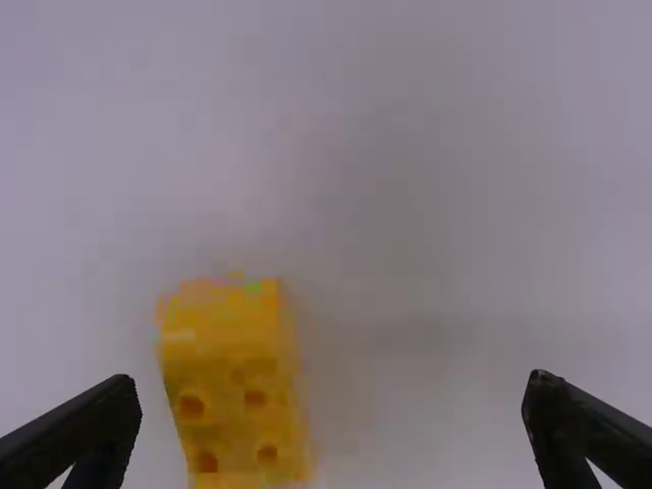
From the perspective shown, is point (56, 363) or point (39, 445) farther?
point (56, 363)

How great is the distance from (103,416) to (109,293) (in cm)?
4.3

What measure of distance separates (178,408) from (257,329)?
1.10 inches

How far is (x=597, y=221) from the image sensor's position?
108 mm

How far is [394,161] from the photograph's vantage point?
10.6 centimetres

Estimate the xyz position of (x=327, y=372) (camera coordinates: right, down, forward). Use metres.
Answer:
(0.000, 0.036, 0.118)

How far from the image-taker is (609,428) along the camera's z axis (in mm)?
66

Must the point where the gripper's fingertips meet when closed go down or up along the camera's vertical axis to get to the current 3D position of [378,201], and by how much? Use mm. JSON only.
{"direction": "up", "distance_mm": 48}

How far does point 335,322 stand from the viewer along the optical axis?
0.378ft

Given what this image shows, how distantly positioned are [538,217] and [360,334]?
0.059 m

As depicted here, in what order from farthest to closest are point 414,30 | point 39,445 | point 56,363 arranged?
1. point 56,363
2. point 414,30
3. point 39,445

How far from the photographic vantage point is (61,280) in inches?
4.48

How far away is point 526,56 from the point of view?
3.92 inches

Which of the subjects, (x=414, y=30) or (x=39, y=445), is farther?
(x=414, y=30)

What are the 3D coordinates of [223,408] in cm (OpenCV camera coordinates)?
(-2.5, 3.8, 9.6)

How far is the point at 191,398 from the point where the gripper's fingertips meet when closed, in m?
0.033

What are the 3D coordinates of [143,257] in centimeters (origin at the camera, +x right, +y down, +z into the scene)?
(-5.2, 0.2, 11.2)

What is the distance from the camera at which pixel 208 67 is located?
0.101 m

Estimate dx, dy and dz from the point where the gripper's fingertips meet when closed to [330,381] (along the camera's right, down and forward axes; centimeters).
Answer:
(0.0, 0.5, 2.4)

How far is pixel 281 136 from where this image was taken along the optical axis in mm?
105

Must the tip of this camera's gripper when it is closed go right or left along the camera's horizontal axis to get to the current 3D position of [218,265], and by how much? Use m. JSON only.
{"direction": "left", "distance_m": 0.031}

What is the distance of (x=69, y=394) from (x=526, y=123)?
153mm

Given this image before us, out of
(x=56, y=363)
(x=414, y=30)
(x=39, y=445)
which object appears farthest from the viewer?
(x=56, y=363)

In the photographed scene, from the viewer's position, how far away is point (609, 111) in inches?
4.02

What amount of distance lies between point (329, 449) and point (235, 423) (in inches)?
1.61

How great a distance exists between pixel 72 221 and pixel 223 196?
0.142 feet

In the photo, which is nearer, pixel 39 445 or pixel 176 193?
pixel 39 445
